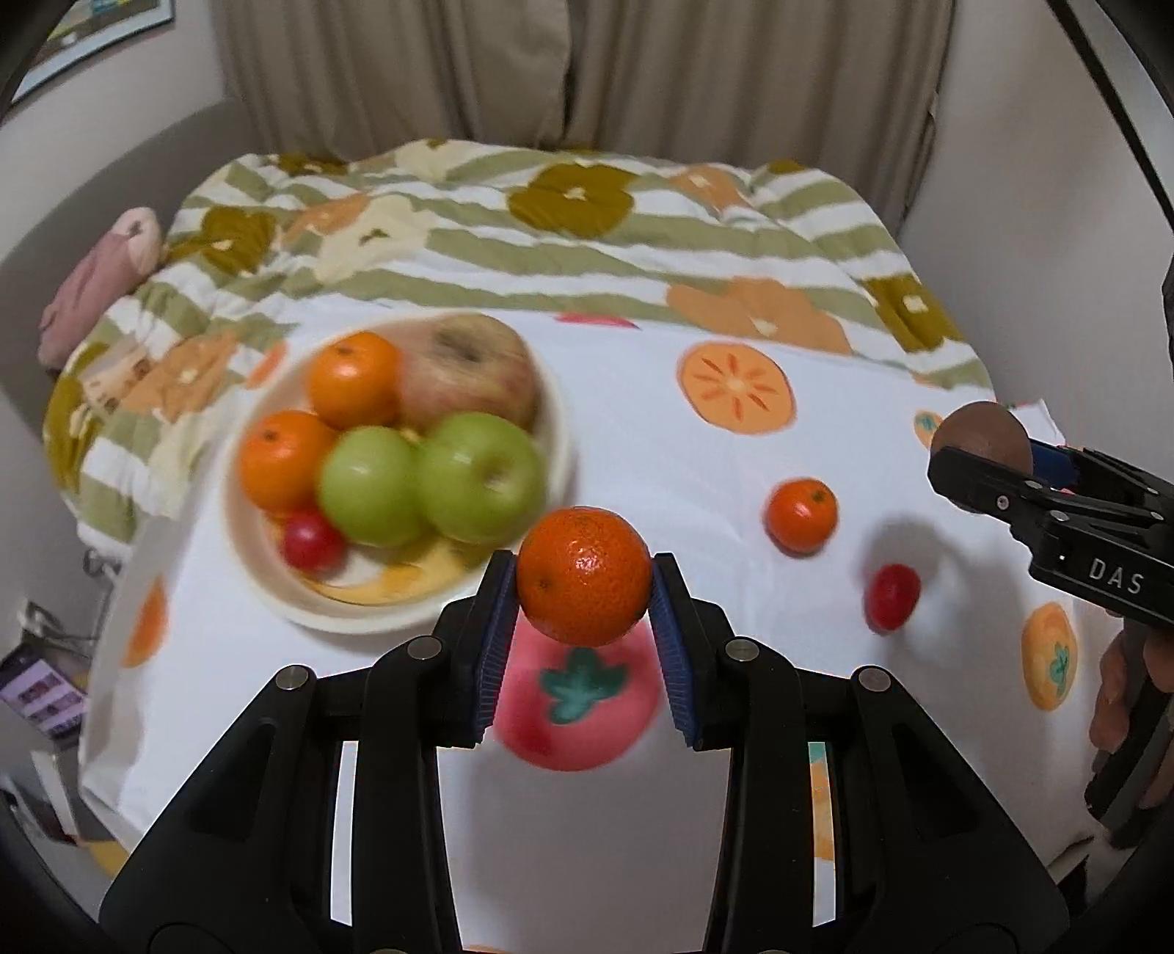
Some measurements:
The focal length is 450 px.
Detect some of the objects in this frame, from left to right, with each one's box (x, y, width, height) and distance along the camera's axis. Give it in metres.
1. striped floral blanket: [44, 140, 944, 418]; 0.681 m
2. white bowl: [222, 317, 353, 319]; 0.169 m
3. small red fruit: [280, 511, 68, 65]; 0.178 m
4. green apple: [318, 426, 108, 121]; 0.175 m
5. red apple: [395, 313, 144, 119]; 0.197 m
6. green apple: [418, 412, 128, 133]; 0.163 m
7. small red fruit: [865, 564, 56, 68]; 0.180 m

